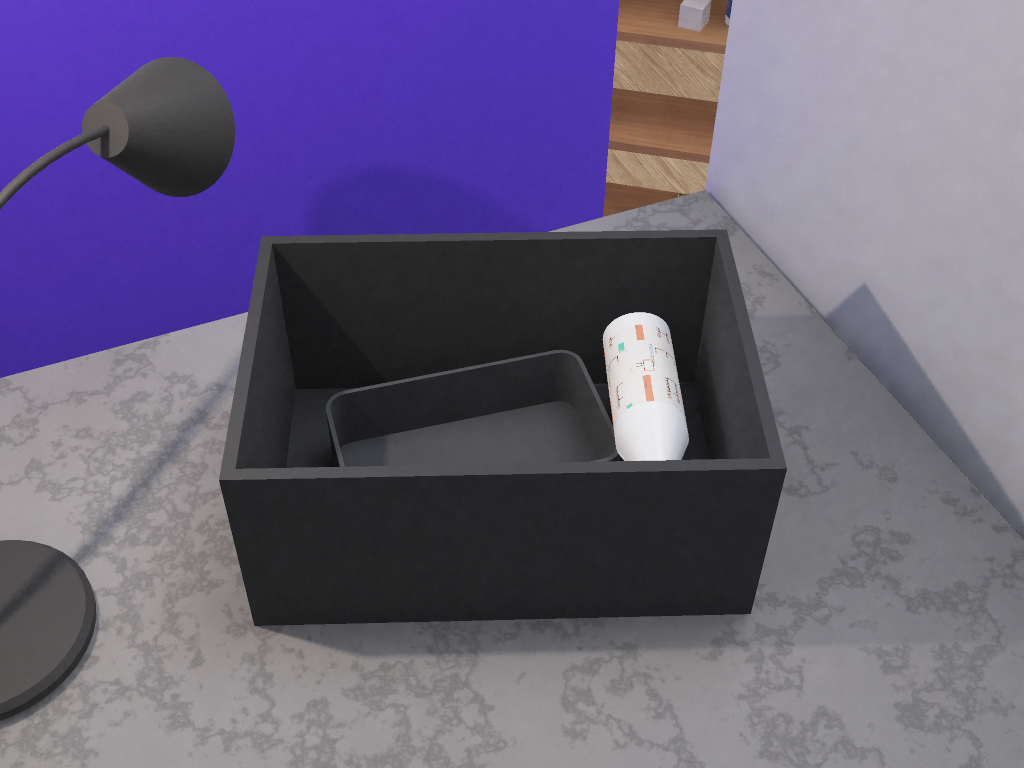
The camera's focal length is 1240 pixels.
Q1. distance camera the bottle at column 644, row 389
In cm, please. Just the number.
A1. 96.9

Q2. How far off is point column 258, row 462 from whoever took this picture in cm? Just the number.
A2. 92.1

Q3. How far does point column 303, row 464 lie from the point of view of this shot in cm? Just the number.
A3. 105.6

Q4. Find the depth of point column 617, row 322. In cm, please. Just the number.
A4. 103.2

